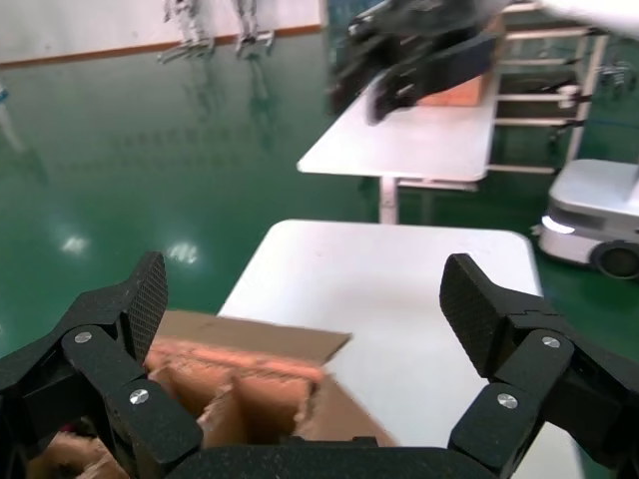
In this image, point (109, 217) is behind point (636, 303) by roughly 96.6 cm.
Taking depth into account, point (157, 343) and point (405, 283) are 55.0 cm apart.
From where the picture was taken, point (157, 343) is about 42.3 cm away.
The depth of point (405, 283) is 86.4 cm.
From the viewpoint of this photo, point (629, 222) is 152.9 cm away.
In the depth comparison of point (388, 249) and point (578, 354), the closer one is point (578, 354).
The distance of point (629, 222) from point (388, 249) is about 105.5 cm.
